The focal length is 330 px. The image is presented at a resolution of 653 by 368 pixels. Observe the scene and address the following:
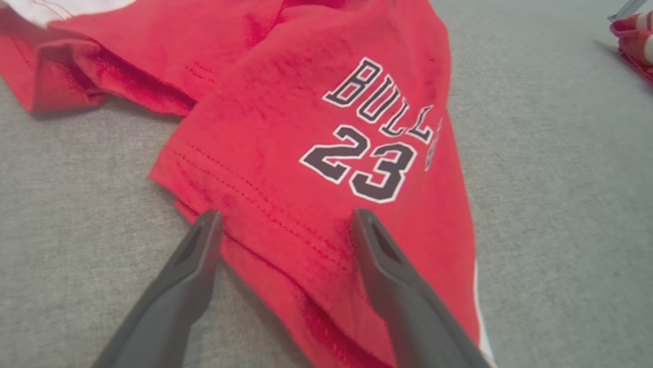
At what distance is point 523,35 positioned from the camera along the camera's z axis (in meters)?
0.30

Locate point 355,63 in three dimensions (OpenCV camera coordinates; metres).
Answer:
(0.012, -0.051, 0.144)

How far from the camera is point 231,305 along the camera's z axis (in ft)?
0.34

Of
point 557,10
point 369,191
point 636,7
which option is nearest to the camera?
point 369,191

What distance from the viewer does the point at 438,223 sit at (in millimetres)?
135

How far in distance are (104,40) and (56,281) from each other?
9.2 centimetres

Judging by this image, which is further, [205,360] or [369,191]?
[369,191]

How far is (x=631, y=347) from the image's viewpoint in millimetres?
146

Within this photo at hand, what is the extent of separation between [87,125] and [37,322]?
7.4cm

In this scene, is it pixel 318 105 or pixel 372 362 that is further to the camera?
pixel 318 105

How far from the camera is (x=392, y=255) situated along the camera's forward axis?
3.40 inches

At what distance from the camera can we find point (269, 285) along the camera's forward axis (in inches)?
4.02

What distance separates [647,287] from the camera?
16.7cm

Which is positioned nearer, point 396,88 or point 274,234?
point 274,234

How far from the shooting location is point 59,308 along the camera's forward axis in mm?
86

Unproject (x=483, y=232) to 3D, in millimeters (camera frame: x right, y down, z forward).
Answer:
(68, 22, 150)

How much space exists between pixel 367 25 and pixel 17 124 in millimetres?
146

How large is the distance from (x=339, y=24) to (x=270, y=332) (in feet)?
0.40

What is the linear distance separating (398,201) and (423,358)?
64 mm

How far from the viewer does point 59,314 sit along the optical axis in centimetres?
8.5

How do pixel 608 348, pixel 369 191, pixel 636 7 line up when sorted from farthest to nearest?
1. pixel 636 7
2. pixel 608 348
3. pixel 369 191

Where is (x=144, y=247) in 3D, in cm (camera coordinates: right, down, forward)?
(-6.0, 2.1, 10.2)

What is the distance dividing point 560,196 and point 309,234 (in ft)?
0.48
